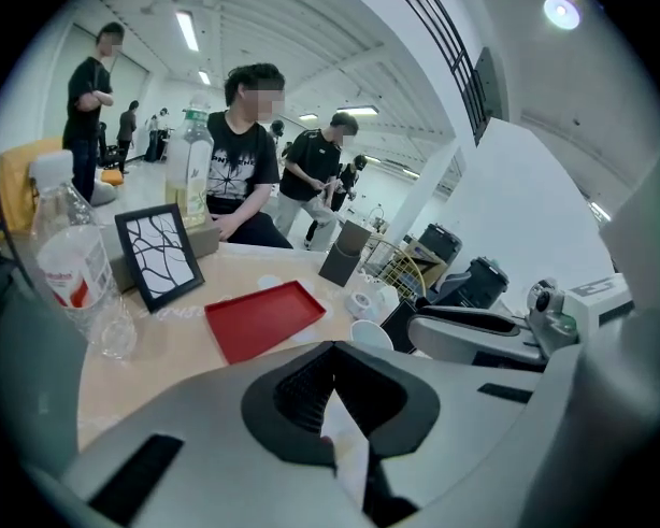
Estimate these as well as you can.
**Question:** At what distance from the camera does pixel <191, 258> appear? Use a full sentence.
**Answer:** Pixel <191, 258> appears at a camera distance of 9.2 inches.

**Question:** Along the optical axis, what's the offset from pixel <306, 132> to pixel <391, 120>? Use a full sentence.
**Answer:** Pixel <391, 120> sits deeper in the scene than pixel <306, 132>, by 58.3 inches.

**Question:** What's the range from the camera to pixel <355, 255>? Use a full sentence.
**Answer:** The distance between the camera and pixel <355, 255> comes out to 17.6 inches.

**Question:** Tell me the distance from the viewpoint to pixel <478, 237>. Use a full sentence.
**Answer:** The estimated depth of pixel <478, 237> from the camera is 75.9 inches.

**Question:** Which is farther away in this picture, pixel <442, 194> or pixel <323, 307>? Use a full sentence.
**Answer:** Checking pixel <442, 194> against pixel <323, 307>, the farther from the camera turns out to be pixel <442, 194>.

